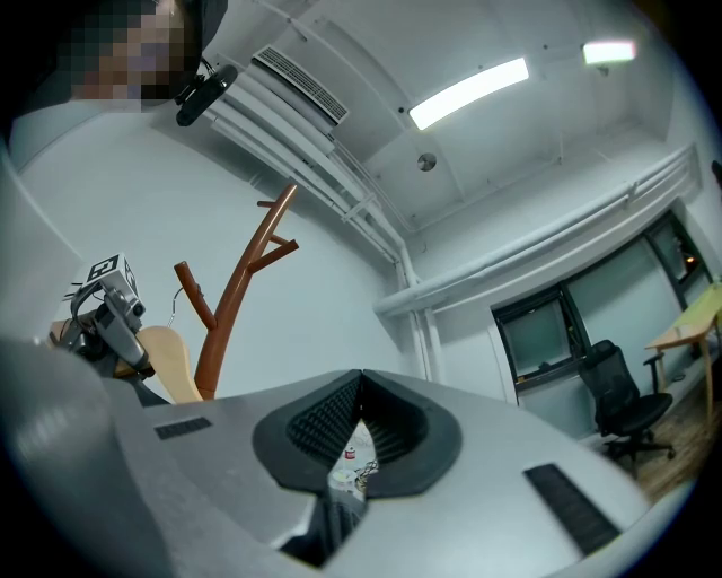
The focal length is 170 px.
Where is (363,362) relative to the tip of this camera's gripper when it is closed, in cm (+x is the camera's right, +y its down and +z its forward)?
(1.9, 57.3, 125.8)

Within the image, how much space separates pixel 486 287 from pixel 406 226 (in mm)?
1192

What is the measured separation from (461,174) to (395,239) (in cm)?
118.4

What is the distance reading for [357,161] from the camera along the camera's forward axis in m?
1.48

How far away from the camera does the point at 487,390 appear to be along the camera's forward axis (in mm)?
1188

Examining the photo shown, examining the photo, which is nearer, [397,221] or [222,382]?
[222,382]

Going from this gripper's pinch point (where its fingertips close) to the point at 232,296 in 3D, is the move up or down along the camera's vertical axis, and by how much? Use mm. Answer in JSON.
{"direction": "up", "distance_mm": 42}

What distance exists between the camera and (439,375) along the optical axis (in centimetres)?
135.8

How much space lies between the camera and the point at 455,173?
5.365 feet

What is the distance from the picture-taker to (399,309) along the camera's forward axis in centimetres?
172.7

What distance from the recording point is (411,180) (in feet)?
5.75

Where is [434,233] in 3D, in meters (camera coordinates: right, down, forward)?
(0.940, -0.720, 2.057)

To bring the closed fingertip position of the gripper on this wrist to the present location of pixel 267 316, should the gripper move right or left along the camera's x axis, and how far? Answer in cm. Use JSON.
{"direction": "left", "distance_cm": 54.6}

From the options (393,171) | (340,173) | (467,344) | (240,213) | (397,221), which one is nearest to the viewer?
(240,213)

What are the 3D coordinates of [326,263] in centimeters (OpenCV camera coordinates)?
(-32.6, -22.7, 152.2)

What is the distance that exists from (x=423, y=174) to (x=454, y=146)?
46.8 cm

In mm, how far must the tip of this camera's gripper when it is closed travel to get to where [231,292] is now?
206

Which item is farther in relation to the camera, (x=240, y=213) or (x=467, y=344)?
(x=467, y=344)

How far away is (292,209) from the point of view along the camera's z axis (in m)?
1.45

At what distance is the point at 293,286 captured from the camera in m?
1.15

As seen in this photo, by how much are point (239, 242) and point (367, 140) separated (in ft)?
4.91

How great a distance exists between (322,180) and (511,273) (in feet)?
6.52

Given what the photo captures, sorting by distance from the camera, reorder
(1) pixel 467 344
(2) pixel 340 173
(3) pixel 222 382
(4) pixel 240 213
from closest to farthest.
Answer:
(3) pixel 222 382 → (4) pixel 240 213 → (2) pixel 340 173 → (1) pixel 467 344

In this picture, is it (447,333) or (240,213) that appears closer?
(240,213)

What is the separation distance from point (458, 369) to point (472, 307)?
24.94 inches

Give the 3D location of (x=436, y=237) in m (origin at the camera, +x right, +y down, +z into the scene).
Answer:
(0.938, -0.649, 2.025)

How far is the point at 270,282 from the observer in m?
1.02
